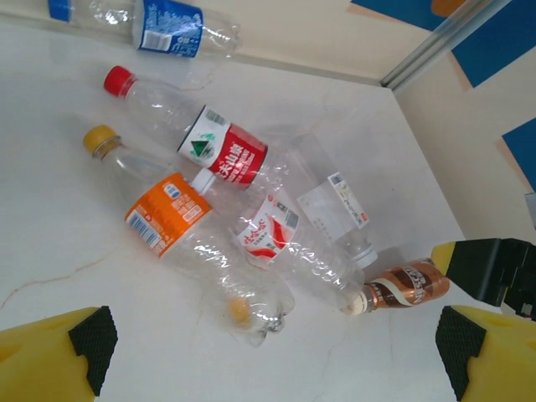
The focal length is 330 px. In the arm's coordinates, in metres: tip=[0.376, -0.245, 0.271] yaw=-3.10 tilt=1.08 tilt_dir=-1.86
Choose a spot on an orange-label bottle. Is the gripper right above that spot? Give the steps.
Orange-label bottle: pixel (168, 213)
Going straight down, the gripper lands at: (126, 372)
Offset right in the image: about 0.000 m
Offset up in the image: about 0.121 m
Image right, in the arm's axes = (cos(yaw), sin(yaw)) = (cos(-3.10), sin(-3.10)) = (-0.999, -0.042)
Image up, in the arm's axes = (-sin(yaw), cos(yaw)) = (0.042, -0.999)
Move = offset right * image right + offset up * image up = 0.000 * (-0.999, -0.042) + 0.121 * (0.042, -0.999) = (0.005, -0.121) m
Goal = tip + move = (0.376, -0.245) + (0.005, -0.121) = (0.381, -0.366) m
Length of the move = sqrt(0.005^2 + (-0.121)^2) = 0.121 m
Lined up (within 0.02 m)? 0.121 >= 0.02, so no
